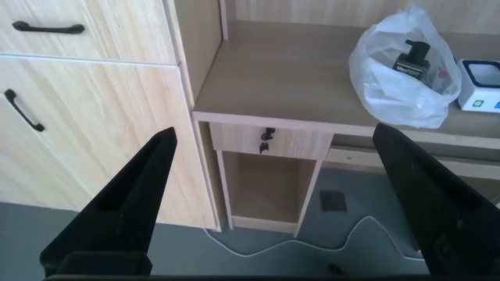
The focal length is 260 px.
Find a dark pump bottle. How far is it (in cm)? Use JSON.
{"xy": [412, 65], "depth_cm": 48.1}
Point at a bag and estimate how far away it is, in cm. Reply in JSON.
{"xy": [405, 101], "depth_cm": 45.3}
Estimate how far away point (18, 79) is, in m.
0.49
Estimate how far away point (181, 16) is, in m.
0.41
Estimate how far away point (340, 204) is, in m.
1.03
